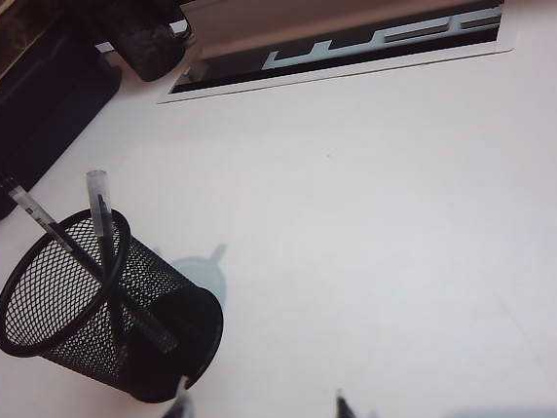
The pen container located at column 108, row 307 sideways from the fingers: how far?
Left by 3.6 inches.
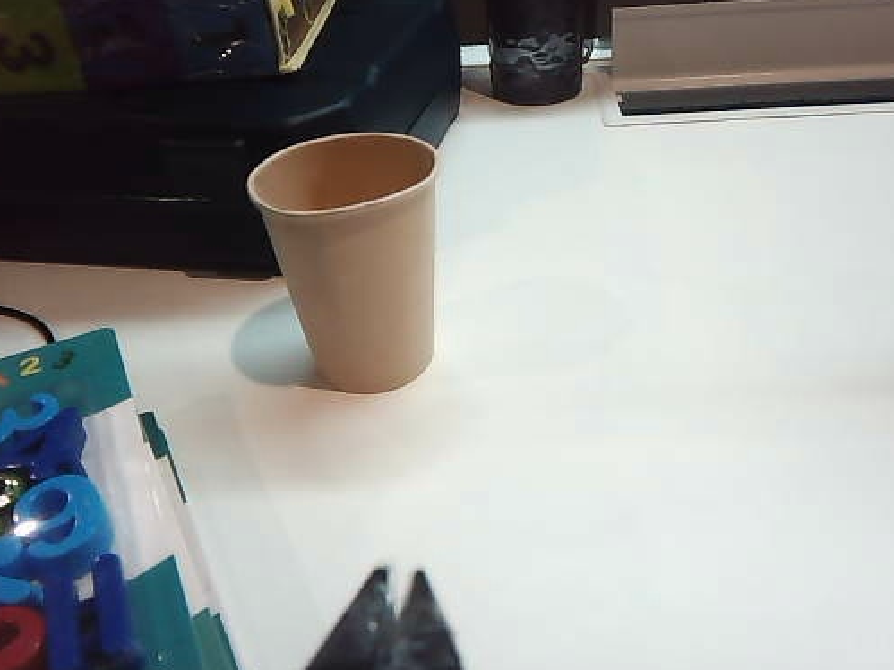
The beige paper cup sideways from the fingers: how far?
Left by 1.6 inches.
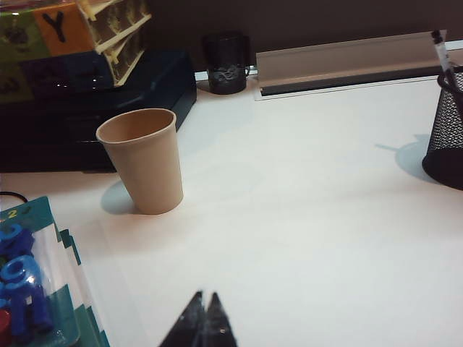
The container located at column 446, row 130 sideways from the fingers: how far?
Right by 8.3 inches.
